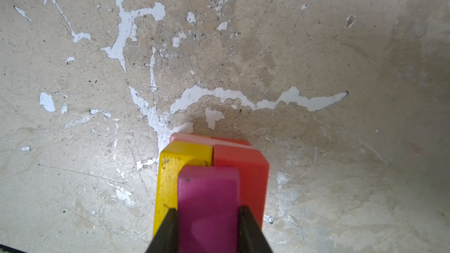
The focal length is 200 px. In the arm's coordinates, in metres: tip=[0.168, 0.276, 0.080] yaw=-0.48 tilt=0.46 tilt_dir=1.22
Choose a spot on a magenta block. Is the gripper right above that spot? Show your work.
Magenta block: at (209, 186)
Spot straight below the gripper: (203, 220)
Offset right in the image ≈ 0.003 m
Offset up in the image ≈ 0.017 m
Image right, in the arm's axes = (cos(yaw), sin(yaw)) = (cos(-0.48), sin(-0.48)) = (0.887, -0.462)
Image up, in the arm's axes = (-sin(yaw), cos(yaw)) = (0.462, 0.887)
Move = offset right · image right + offset up · image up = 0.003 · (0.887, -0.462) + 0.017 · (0.462, 0.887) = (0.011, 0.014) m
Goal = tip + move = (0.168, 0.276) + (0.011, 0.014) = (0.179, 0.290) m
Length of the move = √(0.011² + 0.014²) = 0.018 m
Lined up (within 0.02 m)? 0.018 < 0.02, so yes
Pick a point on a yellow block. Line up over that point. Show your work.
Yellow block: at (181, 154)
Spot straight below the gripper: (203, 220)
Offset right in the image ≈ -0.013 m
Offset up in the image ≈ 0.026 m
Image right, in the arm's axes = (cos(yaw), sin(yaw)) = (cos(-0.48), sin(-0.48)) = (0.887, -0.462)
Image up, in the arm's axes = (-sin(yaw), cos(yaw)) = (0.462, 0.887)
Move = offset right · image right + offset up · image up = -0.013 · (0.887, -0.462) + 0.026 · (0.462, 0.887) = (0.000, 0.029) m
Goal = tip + move = (0.168, 0.276) + (0.000, 0.029) = (0.168, 0.305) m
Length of the move = √(0.000² + 0.029²) = 0.029 m
Lined up before moving (within 0.02 m)? 0.029 ≥ 0.02, so no
